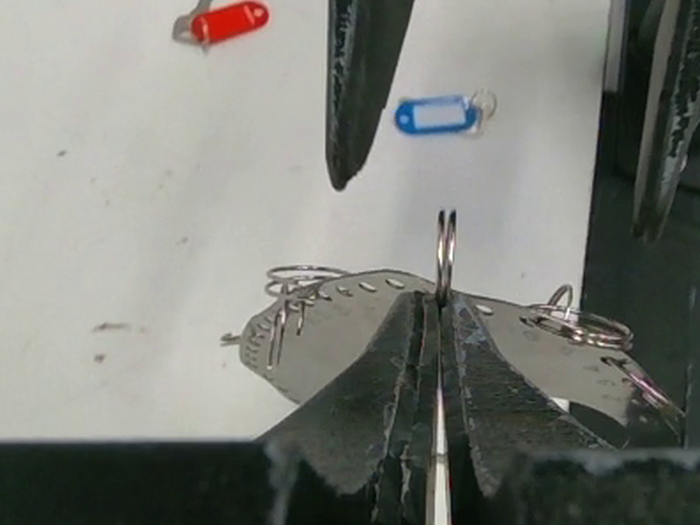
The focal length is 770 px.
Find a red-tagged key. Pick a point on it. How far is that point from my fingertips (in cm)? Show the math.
Where the fingertips would meet: at (441, 311), depth ≈ 14.9 cm
Red-tagged key: at (221, 23), depth ≈ 45.9 cm
Ahead = object depth - fingertip depth = 45.9 - 14.9 = 31.0 cm
Right of the fingertips ≈ -13.4 cm
Down from the fingertips ≈ -13.3 cm
Distance = √(ahead² + right² + down²) = √(31.0² + (-13.4)² + (-13.3)²) = 36.3 cm
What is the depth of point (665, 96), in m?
0.150
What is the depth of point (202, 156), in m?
0.426
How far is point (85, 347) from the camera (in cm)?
37.3
